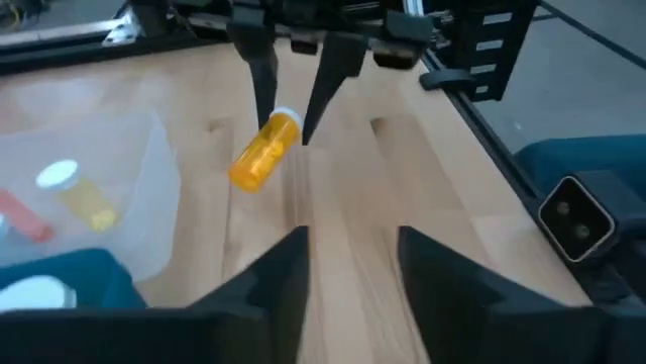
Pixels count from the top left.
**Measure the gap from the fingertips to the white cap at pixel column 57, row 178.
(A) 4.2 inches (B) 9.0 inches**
B

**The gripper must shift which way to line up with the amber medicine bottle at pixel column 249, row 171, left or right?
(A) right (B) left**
B

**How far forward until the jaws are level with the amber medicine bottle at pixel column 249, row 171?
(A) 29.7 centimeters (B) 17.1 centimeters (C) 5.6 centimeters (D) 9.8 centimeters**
D

